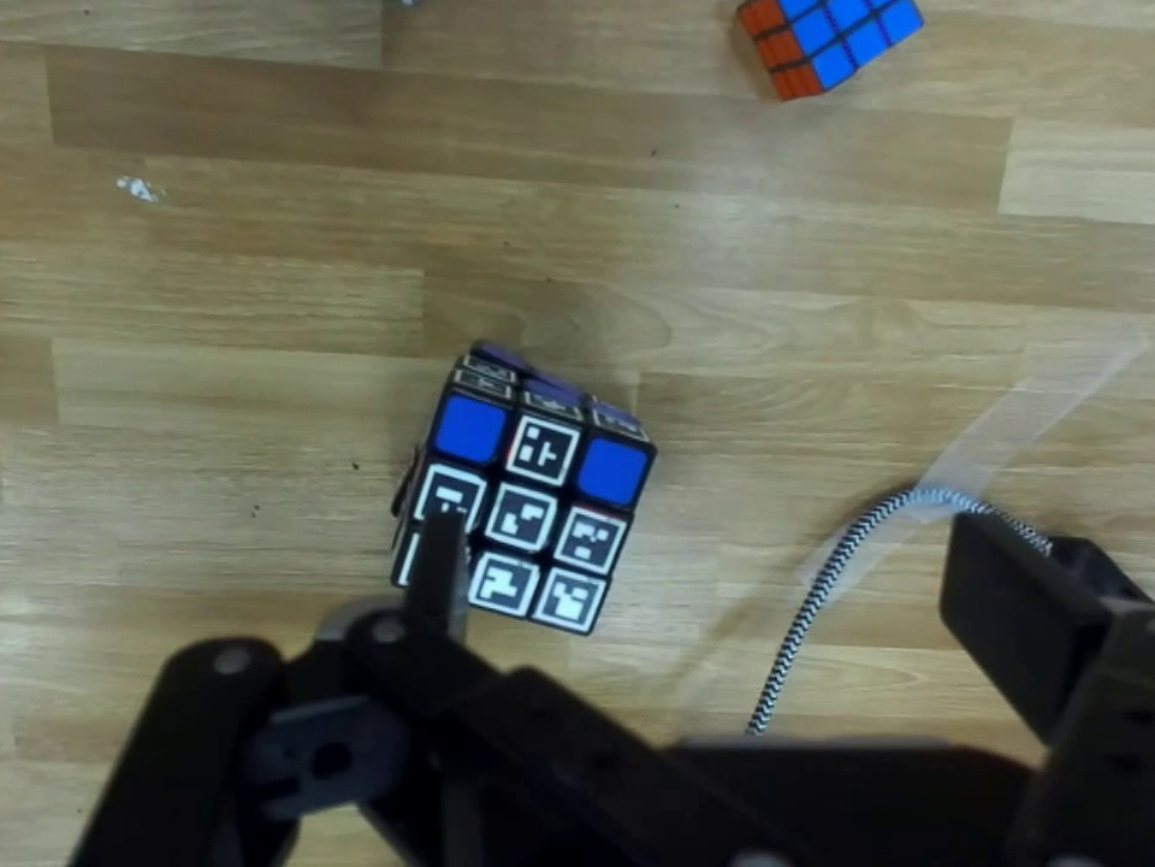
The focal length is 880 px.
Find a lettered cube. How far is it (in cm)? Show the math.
Pixel: (545, 512)
Edge pixels: (415, 454), (629, 528)
Size in the image = √((629 - 415)² + (528 - 454)²) = 226 px
Actual size ≈ 5.8 cm
Depth = focal length · actual size / size in the image = 880 · 5.8 / 226 = 22.6 cm
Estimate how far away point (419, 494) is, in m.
0.23
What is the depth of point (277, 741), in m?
0.11
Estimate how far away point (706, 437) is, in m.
0.28
